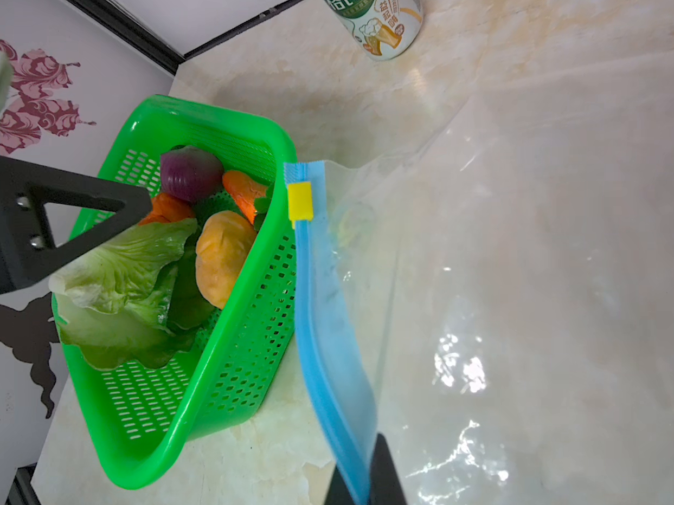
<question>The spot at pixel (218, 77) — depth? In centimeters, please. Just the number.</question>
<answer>58.4</answer>
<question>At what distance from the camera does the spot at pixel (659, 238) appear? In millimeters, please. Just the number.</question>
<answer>179</answer>
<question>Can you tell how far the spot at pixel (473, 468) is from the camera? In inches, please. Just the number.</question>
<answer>8.2</answer>
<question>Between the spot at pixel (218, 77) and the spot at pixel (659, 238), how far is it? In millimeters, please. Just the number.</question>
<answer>592</answer>
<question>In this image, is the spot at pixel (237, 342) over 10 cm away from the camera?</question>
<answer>yes</answer>
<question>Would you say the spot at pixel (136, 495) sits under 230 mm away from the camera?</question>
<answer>no</answer>
